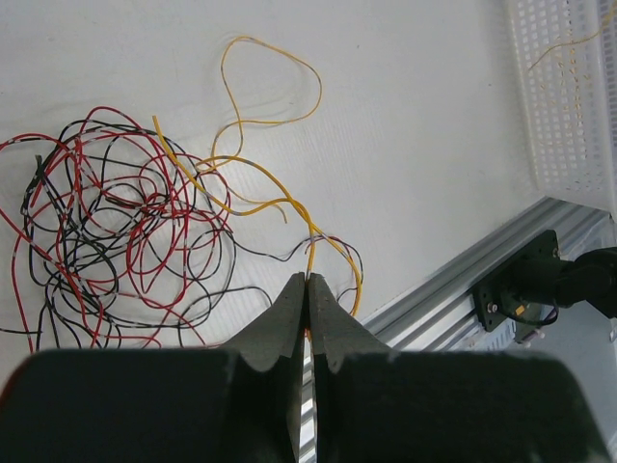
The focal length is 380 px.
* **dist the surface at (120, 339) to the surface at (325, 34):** 0.311 metres
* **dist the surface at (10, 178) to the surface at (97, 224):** 0.056 metres
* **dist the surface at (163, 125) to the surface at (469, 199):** 0.365 metres
